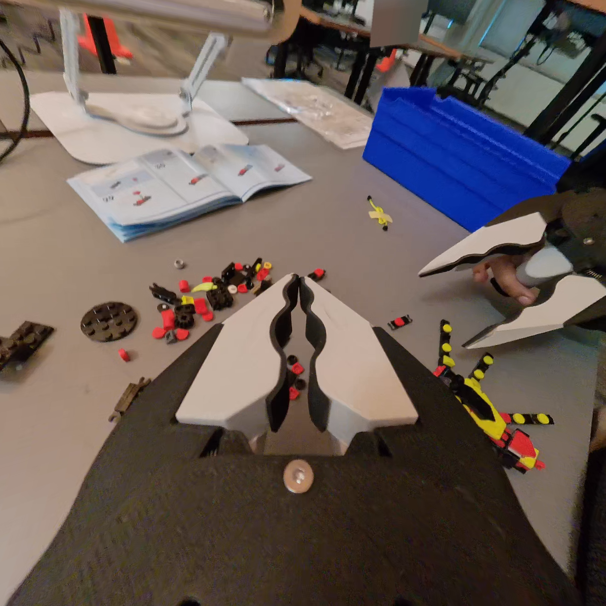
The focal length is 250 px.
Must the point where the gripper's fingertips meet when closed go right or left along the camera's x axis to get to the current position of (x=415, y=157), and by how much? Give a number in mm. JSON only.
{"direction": "right", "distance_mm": 179}

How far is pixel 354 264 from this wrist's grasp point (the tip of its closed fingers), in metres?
0.151

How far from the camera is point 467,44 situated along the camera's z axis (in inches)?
185.20

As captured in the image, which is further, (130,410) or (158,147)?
(158,147)

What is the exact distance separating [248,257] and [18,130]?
287 mm

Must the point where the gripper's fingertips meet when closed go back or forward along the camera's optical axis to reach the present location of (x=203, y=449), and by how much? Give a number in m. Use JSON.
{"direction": "back", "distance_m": 0.095}

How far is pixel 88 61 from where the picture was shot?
6.480ft

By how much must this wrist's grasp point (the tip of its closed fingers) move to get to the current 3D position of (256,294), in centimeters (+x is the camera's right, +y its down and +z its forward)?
(-4.2, 0.7, 7.4)

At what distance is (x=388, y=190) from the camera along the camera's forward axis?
419 mm

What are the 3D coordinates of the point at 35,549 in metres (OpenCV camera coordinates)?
(-0.120, 0.111, 0.114)

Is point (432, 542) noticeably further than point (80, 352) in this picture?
No

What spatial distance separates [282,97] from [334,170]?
0.275 m

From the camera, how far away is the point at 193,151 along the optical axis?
0.333m

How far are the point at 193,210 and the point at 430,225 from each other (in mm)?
333

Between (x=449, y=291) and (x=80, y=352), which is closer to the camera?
(x=80, y=352)

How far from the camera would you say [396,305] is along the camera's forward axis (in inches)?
10.51

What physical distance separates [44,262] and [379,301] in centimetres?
28.7

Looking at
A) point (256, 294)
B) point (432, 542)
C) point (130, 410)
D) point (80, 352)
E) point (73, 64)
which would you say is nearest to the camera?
point (432, 542)

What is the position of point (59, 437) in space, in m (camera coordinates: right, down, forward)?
(-0.133, 0.073, 0.138)

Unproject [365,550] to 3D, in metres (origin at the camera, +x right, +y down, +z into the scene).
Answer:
(0.010, 0.040, 0.041)

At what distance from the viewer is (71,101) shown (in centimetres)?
32.5

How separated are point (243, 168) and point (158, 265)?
180 millimetres

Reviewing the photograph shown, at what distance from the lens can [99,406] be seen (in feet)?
0.496

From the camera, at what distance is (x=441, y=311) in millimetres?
279

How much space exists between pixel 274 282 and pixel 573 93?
1667 mm

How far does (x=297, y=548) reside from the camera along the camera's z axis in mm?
41

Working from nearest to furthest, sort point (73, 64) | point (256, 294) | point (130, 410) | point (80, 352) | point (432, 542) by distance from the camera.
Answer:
point (432, 542) → point (130, 410) → point (80, 352) → point (256, 294) → point (73, 64)
